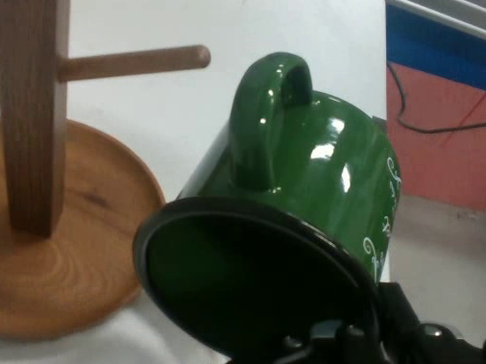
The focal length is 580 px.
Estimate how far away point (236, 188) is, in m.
0.15
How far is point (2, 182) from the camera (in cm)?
35.2
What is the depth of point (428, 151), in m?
1.19
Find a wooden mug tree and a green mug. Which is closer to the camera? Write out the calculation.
Wooden mug tree: at (60, 196), depth ≈ 33.0 cm
Green mug: at (269, 246), depth ≈ 21.2 cm
Compare the depths: 21.2 < 33.0
Closer: green mug
